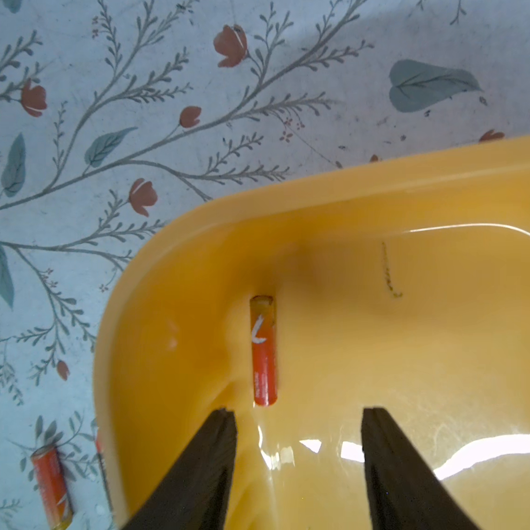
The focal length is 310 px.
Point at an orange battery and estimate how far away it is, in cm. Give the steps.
Location: (261, 302)
Edges: (262, 295), (266, 406)
Size in the image = √((266 - 262)² + (406 - 295)²) = 111 px
Physical size ≈ 4.4 cm
Depth = focal length × physical size / size in the image = 310 × 4.4 / 111 = 12.3 cm
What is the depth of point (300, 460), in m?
0.136
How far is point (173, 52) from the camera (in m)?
0.138
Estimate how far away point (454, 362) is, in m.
0.120
